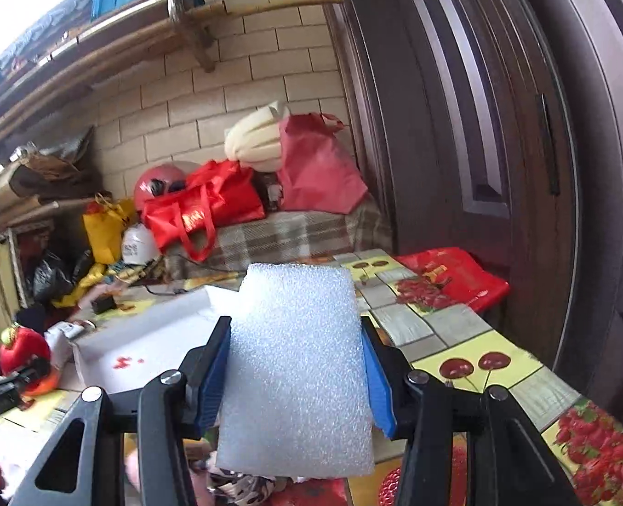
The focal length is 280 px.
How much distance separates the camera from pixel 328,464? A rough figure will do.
69 millimetres.
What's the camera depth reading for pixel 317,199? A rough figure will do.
806 millimetres.
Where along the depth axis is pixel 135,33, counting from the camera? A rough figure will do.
573 millimetres.
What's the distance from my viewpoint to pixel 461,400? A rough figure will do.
68 millimetres.
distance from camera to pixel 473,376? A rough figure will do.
235 millimetres.
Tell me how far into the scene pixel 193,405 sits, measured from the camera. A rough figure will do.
64 millimetres.
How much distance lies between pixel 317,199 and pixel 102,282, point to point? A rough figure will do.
851 millimetres.
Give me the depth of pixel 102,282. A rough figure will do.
857 millimetres.
